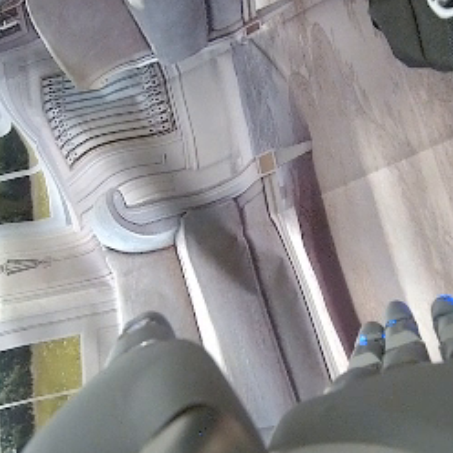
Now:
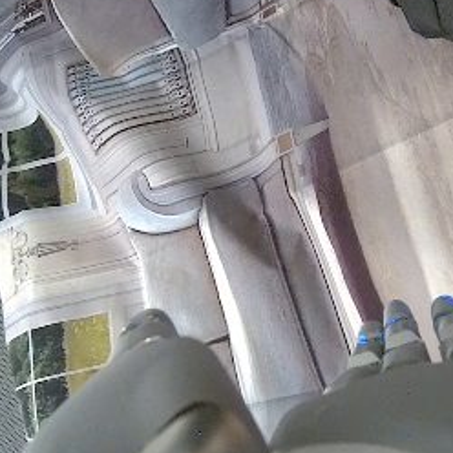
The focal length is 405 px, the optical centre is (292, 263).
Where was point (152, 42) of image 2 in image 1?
[131, 56]
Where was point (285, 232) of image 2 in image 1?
[266, 256]
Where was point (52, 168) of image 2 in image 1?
[25, 182]
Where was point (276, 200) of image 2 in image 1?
[257, 222]
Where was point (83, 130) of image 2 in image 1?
[56, 144]
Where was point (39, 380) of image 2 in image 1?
[4, 406]
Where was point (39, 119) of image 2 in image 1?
[13, 130]
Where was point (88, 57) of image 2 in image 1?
[65, 68]
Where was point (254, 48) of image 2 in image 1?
[237, 65]
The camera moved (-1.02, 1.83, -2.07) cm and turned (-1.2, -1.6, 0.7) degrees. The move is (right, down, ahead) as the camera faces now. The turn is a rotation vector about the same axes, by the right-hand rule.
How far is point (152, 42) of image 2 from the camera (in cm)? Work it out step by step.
Match in image 1: (131, 56)
Lens distortion: small, but non-square pixels can throw off triangulation
Estimated depth ≈ 61.1 cm
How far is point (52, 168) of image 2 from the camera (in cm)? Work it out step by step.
Match in image 1: (25, 182)
Lens distortion: small, but non-square pixels can throw off triangulation
Estimated depth ≈ 72.7 cm
